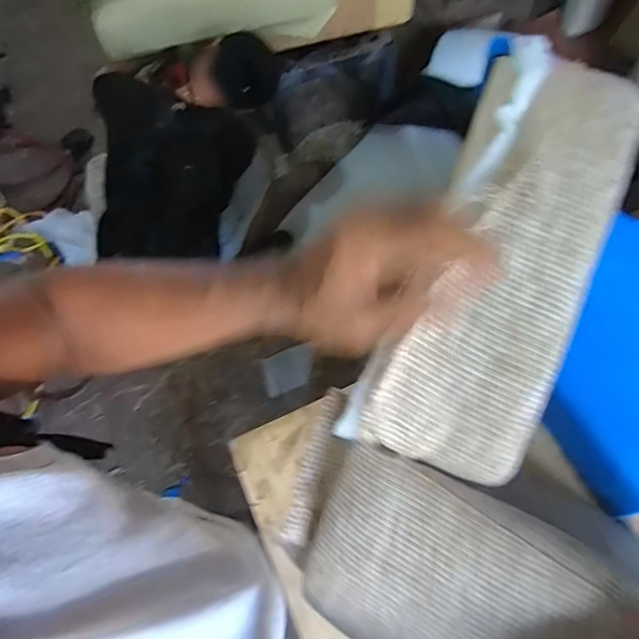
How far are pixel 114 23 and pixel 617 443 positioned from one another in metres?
1.55

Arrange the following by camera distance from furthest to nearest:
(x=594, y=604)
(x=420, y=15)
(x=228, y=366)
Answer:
(x=420, y=15), (x=228, y=366), (x=594, y=604)

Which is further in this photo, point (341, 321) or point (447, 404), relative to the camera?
point (447, 404)

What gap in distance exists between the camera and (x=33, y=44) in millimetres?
2034

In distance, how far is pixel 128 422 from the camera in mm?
1393

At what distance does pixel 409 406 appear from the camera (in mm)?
378

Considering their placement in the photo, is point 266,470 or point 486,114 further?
point 266,470

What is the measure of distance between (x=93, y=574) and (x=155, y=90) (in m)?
1.18

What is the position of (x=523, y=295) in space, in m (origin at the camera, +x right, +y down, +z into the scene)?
(0.161, -0.019, 0.371)

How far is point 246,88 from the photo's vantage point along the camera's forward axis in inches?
44.65

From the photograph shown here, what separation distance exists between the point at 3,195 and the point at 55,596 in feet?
6.31

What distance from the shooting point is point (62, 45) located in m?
2.04

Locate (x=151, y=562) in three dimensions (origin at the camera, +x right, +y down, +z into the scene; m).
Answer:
(-0.110, 0.159, 0.304)

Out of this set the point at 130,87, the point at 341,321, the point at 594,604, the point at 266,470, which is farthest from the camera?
the point at 130,87

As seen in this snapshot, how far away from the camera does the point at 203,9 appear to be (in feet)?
4.27

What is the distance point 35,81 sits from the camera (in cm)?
204.1

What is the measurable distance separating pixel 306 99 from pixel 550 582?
1957mm

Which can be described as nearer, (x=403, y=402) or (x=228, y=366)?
(x=403, y=402)

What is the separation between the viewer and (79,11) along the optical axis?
2001mm

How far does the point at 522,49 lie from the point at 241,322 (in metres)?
0.31

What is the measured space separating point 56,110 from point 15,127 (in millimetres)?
178

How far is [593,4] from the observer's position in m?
2.06

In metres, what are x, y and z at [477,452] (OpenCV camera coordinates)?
(0.128, 0.108, 0.379)
